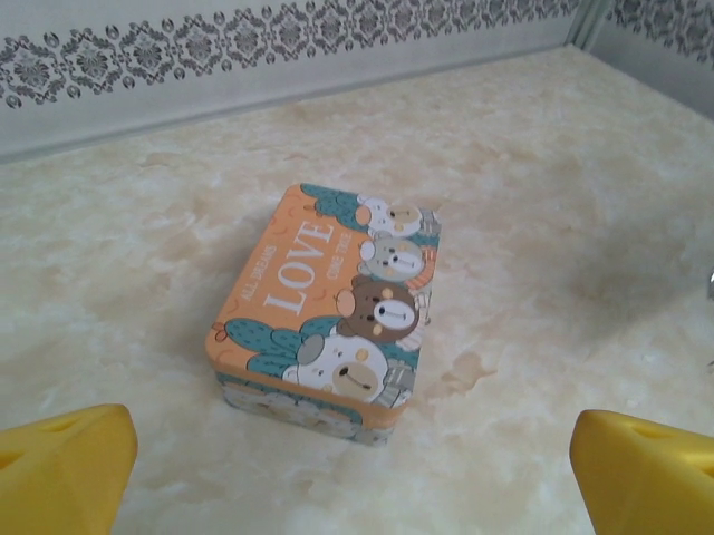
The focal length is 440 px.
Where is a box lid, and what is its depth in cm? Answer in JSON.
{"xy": [324, 318], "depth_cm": 28.2}
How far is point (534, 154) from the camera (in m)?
0.550
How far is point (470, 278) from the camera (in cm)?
40.9
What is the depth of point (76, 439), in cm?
7.6
